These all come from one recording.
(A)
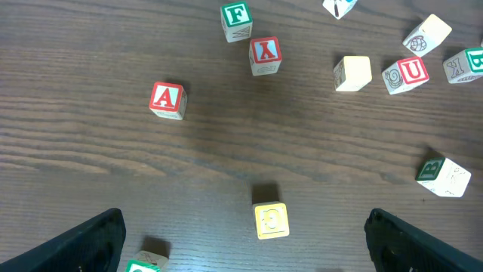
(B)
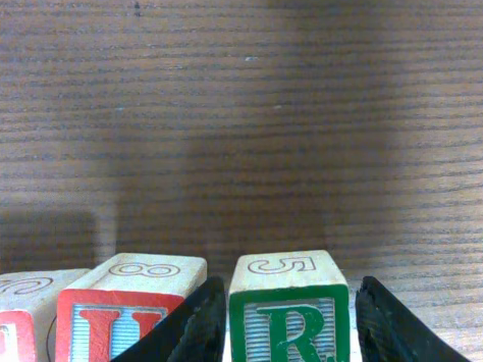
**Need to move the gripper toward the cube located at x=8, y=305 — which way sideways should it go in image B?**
left

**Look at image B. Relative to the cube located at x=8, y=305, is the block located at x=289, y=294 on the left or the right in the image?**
right

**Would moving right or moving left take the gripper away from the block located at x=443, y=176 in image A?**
left

